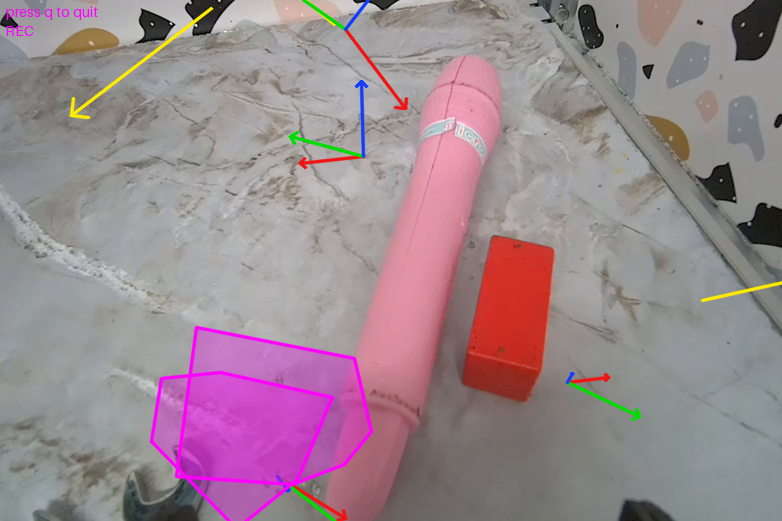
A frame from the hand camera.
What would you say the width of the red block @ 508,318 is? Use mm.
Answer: approximately 28 millimeters
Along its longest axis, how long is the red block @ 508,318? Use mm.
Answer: approximately 62 millimeters
